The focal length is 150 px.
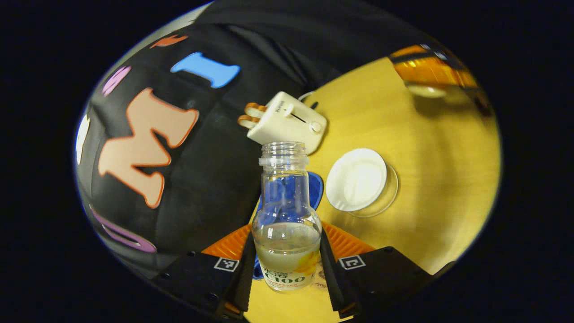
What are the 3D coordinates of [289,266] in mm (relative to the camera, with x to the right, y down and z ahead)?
(2, 97, 91)

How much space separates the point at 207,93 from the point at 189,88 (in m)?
0.086

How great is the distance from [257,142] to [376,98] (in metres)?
0.415

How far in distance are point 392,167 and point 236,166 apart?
439 millimetres

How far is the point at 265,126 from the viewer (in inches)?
12.70

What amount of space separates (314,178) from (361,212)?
15.8cm

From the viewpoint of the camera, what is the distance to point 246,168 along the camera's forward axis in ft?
1.582

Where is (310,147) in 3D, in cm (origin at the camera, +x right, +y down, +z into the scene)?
(6.4, -4.9, 36.6)

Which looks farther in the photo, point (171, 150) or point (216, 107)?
point (216, 107)

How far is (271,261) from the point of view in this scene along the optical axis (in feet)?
0.307

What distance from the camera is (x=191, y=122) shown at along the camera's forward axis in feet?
1.227

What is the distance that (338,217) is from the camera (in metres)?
0.237

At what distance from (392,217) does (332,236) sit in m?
0.126

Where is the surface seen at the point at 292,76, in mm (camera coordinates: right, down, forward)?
(28, -508, 599)

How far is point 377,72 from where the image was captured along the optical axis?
30.5cm

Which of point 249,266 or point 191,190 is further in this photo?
point 191,190

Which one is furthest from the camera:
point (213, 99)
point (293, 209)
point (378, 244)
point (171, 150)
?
point (213, 99)

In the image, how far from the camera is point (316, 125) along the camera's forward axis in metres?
0.347

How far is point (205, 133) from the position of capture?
0.405 m

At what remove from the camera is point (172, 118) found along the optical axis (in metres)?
0.336

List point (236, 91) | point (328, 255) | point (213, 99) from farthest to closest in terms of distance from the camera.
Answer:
1. point (236, 91)
2. point (213, 99)
3. point (328, 255)

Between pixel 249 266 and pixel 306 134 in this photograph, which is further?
pixel 306 134

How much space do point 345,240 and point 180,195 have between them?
1.551ft
